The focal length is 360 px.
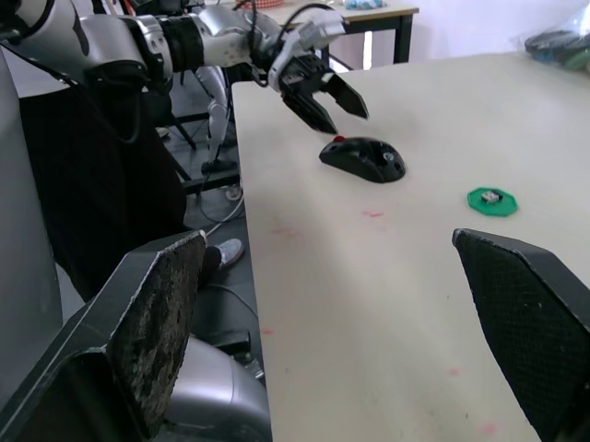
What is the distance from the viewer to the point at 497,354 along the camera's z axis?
0.084 m

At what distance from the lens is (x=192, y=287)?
8.9 centimetres

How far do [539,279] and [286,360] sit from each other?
21.5 centimetres

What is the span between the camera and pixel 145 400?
6.5 cm

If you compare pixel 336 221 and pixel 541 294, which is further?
pixel 336 221

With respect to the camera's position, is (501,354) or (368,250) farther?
(368,250)

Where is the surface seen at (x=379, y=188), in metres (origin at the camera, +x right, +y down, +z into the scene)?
(0.099, -0.035, 0.413)

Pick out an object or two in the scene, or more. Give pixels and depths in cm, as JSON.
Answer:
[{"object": "disc", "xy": [490, 199], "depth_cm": 36.5}]

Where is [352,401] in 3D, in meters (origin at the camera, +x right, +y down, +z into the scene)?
(0.038, 0.117, 0.229)

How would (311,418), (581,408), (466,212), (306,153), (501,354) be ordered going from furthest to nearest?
(306,153)
(466,212)
(311,418)
(501,354)
(581,408)

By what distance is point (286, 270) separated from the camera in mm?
326

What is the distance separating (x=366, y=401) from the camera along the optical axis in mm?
228

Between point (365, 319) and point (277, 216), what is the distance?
15.6cm

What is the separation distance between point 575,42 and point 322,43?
555 mm

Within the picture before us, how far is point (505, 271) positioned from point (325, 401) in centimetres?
18.7

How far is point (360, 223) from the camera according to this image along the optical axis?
1.203 feet

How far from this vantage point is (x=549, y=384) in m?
0.066

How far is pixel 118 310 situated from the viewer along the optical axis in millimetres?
61
